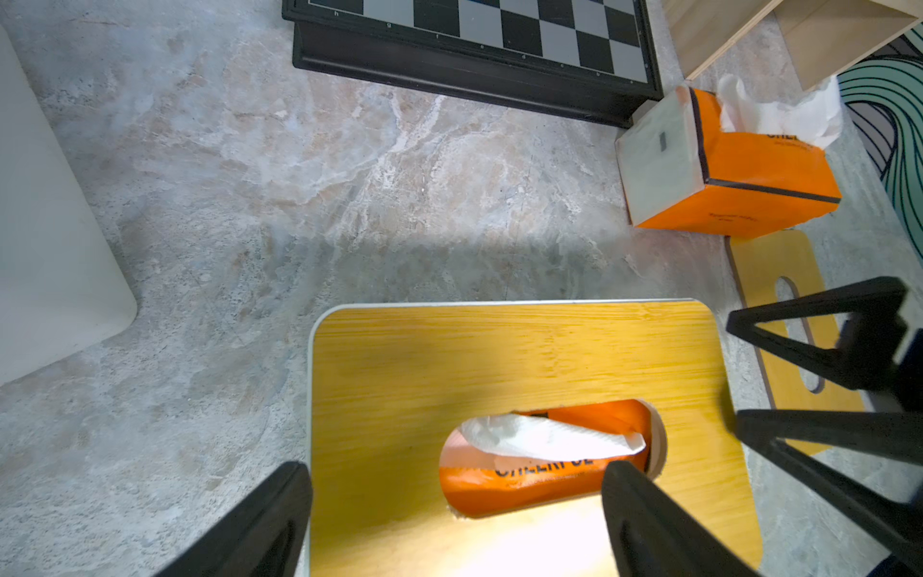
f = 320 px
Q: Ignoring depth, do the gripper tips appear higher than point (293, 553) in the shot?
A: yes
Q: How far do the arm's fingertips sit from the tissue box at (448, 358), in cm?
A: 6 centimeters
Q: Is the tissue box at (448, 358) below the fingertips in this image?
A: no
